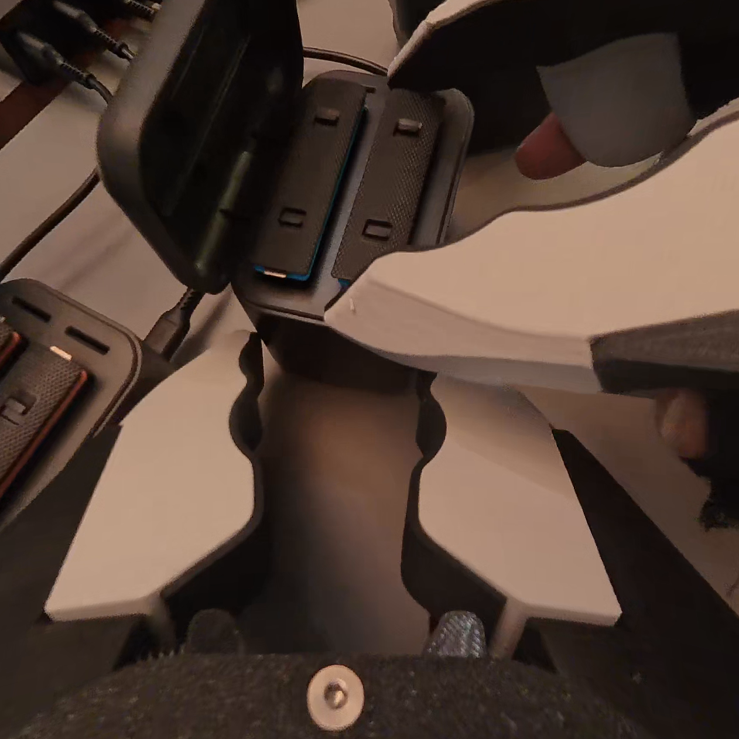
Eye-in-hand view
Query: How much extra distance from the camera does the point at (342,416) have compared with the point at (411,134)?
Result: 0.034 m.
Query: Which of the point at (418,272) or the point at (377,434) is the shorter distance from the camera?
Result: The point at (418,272).
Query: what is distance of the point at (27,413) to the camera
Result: 0.094 m.
